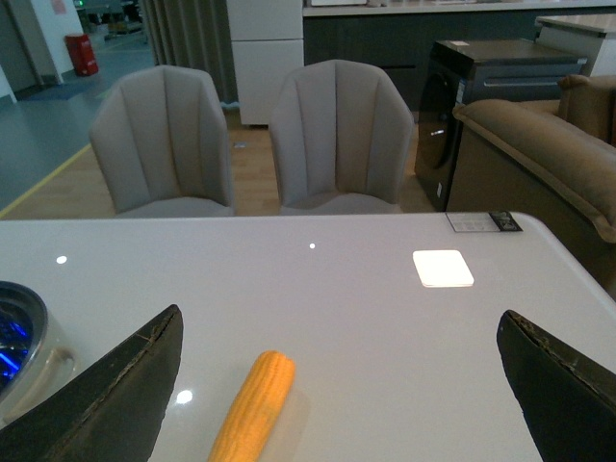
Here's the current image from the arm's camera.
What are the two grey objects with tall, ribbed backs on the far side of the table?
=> Two chairs.
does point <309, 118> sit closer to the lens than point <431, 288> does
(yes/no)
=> No
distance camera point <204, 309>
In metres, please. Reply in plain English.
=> Maybe 0.597 m.
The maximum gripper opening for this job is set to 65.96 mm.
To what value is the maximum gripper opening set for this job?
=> 65.96 mm
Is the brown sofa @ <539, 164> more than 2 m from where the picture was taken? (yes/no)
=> No
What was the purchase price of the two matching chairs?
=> The photo cannot show that.
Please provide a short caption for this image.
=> Gripper view over a white table indoors
